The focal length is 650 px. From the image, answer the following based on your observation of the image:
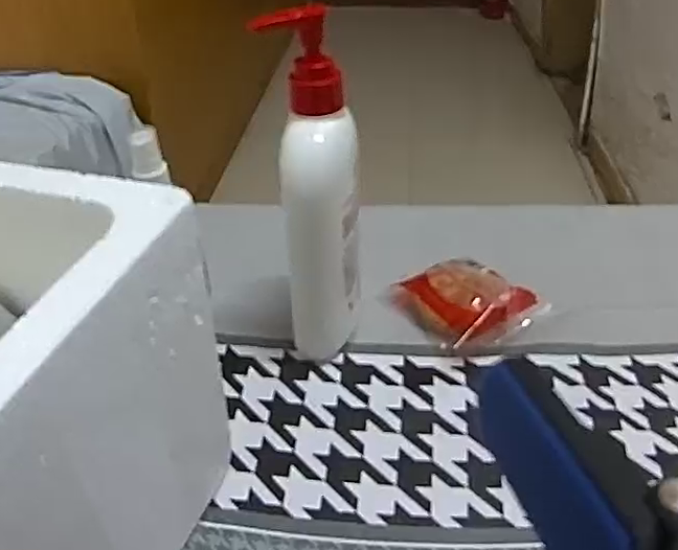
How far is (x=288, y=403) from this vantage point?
1.175ft

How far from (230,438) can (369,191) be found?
1.690 m

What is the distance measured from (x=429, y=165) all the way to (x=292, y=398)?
1825mm

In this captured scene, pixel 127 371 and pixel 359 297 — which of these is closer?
pixel 127 371

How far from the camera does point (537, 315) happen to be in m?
0.386

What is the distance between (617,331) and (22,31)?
1.446 meters

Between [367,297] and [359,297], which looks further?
[367,297]

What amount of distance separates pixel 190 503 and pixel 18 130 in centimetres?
116.1

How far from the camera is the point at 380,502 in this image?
30.5 centimetres

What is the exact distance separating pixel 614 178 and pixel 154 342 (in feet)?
6.098

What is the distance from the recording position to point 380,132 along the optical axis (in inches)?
90.48

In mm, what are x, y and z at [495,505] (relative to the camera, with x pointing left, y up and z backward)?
(-81, -115, -300)

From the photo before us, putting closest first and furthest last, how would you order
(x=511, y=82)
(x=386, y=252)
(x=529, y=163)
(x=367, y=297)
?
1. (x=367, y=297)
2. (x=386, y=252)
3. (x=529, y=163)
4. (x=511, y=82)

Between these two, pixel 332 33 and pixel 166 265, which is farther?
pixel 332 33

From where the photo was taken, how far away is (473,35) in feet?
10.403

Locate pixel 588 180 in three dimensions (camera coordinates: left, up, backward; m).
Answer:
(-0.829, 0.279, -1.983)

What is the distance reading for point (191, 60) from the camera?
168.8 cm

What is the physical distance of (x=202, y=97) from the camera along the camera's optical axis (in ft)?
5.931

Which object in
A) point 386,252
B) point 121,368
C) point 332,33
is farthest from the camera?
point 332,33

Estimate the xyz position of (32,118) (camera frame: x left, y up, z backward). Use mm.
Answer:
(651, 327, -1230)

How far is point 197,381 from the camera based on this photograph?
25.8 centimetres

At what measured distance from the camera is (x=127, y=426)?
20.5cm

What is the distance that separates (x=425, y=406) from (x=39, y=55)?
1.384 m
